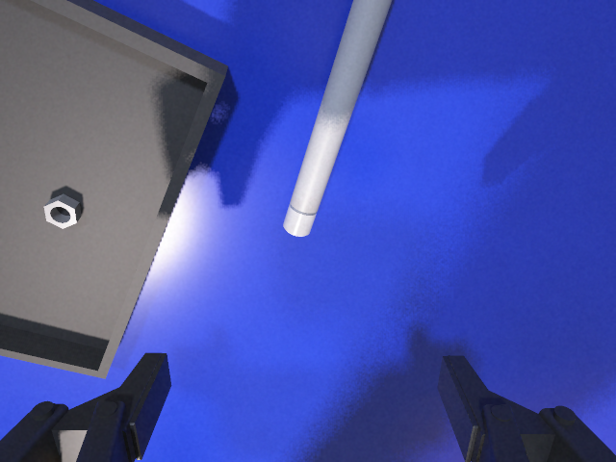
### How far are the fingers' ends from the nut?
10.0 centimeters.

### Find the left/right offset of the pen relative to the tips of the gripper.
1.0 centimeters to the right.

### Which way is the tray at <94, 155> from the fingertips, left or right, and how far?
6.9 centimeters to the left.

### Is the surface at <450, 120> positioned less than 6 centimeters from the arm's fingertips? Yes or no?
No.

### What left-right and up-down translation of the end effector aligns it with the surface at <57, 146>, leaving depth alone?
8.0 centimeters to the left, 5.8 centimeters up.

